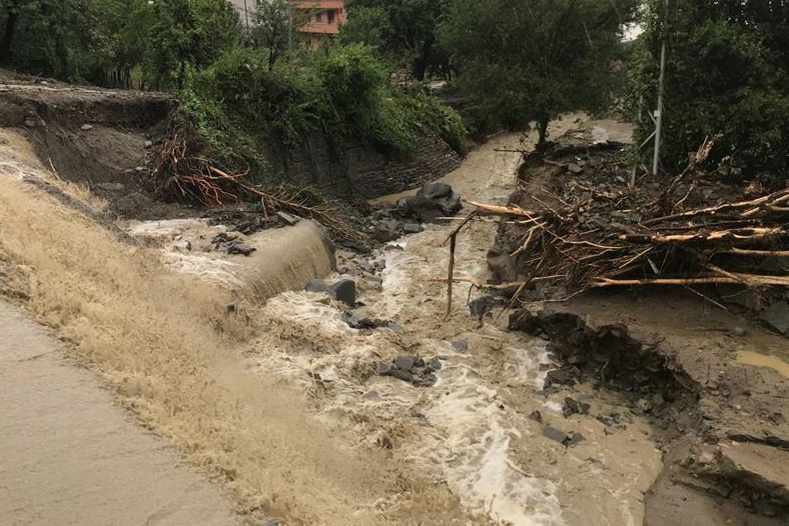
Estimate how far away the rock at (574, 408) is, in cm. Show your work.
Edge pixels: (561, 406), (590, 406)
True size ≈ 40.0 cm
Size in pixels = 590 − 561 = 29 px
Focal length ≈ 540 px
Distance from the camera = focal length × true size ÷ size in pixels = 540 × 40.0 ÷ 29 = 744.8 cm
